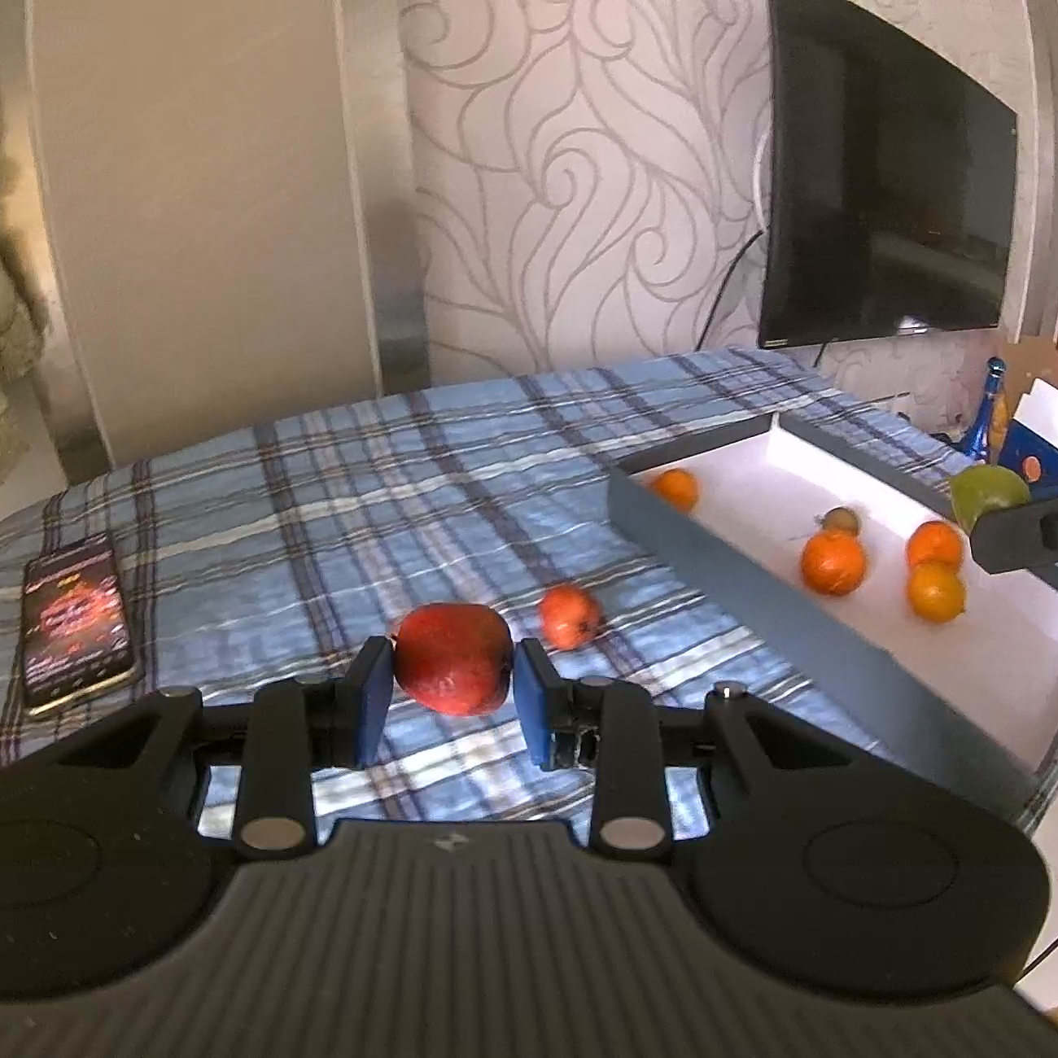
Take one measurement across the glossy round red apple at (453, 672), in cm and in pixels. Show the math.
True size ≈ 2.9 cm
Edge pixels: (453, 602), (453, 716)
Apparent size = 716 - 602 = 114 px
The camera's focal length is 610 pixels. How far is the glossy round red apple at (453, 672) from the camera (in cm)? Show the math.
Depth = focal length × true size / apparent size = 610 × 2.9 / 114 = 15.5 cm
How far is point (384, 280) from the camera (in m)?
0.558
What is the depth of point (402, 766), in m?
0.248
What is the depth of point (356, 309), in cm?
57.2
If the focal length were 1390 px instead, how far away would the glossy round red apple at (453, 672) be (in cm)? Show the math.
Depth = focal length × true size / apparent size = 1390 × 2.9 / 114 = 35.4 cm
